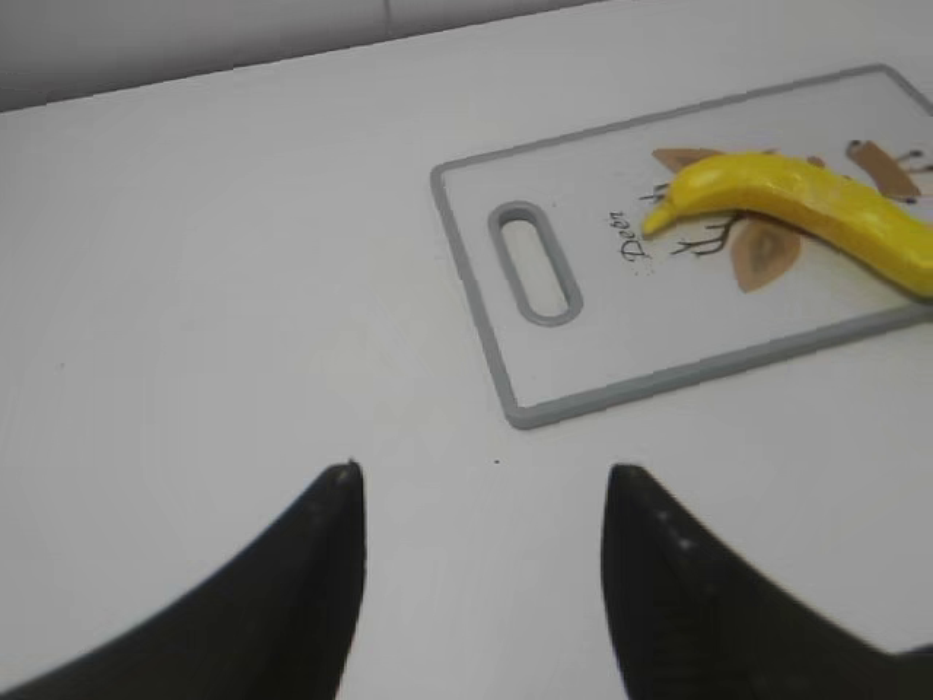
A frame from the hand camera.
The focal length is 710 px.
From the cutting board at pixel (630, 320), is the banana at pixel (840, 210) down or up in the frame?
up
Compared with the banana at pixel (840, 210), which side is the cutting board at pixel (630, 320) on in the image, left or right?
left
